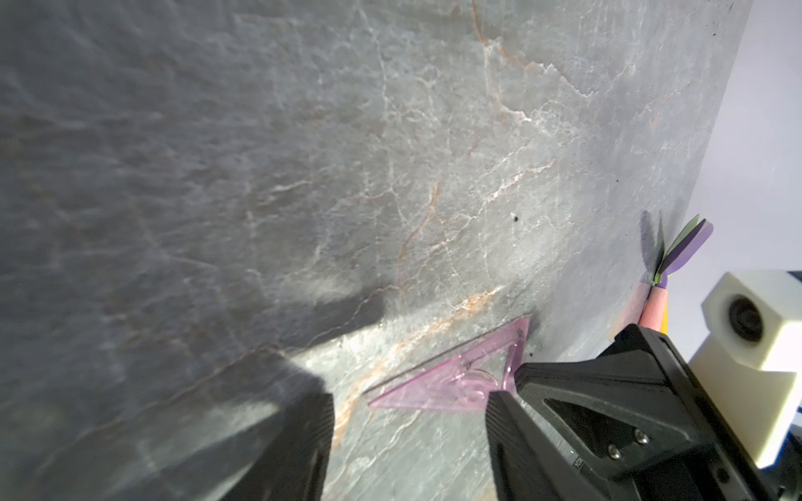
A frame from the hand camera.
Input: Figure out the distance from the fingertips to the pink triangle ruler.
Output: Roughly 0.062 metres.
